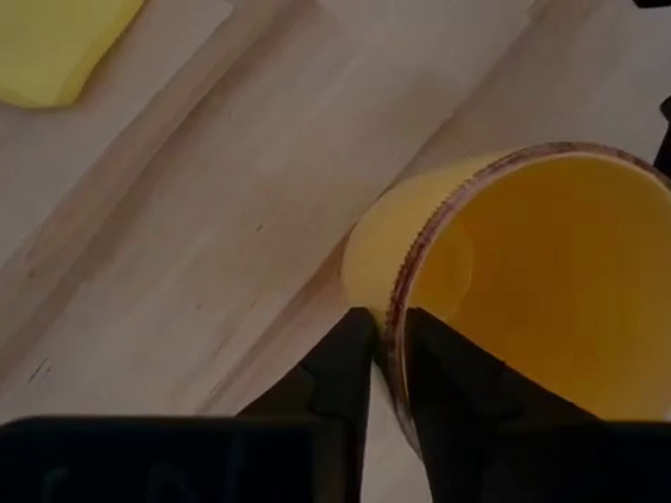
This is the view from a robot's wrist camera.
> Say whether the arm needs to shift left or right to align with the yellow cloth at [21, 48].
left
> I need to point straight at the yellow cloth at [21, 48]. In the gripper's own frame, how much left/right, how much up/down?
left 12 centimetres and up 7 centimetres
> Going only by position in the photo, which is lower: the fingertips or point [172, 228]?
the fingertips
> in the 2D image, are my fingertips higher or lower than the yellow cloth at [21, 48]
lower
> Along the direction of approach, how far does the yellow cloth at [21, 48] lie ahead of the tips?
6 centimetres
